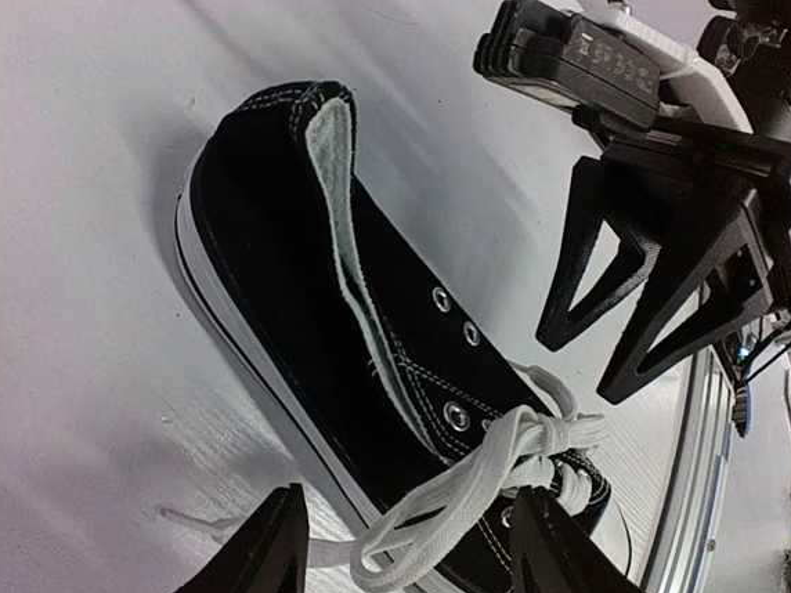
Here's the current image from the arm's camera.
Estimate the straight-line distance from the gripper tips to the shoe at 425,427. Roughly is fine.
I'd put it at 0.04 meters.
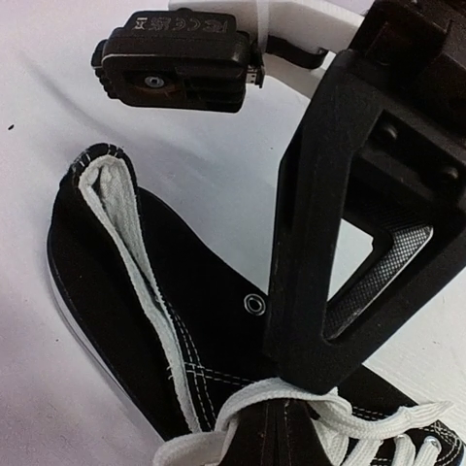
Estimate the straight-line distance from the gripper tips to the shoe at 169,320. Roughly is fine.
I'd put it at 0.04 meters.
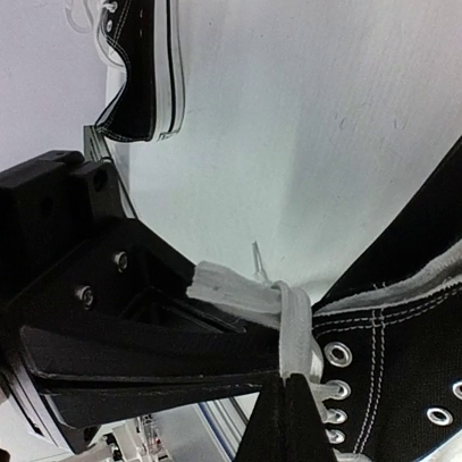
Estimate the straight-line distance from the gripper tips to the shoe at 132,16. Roughly is fine.
I'd put it at 0.30 meters.
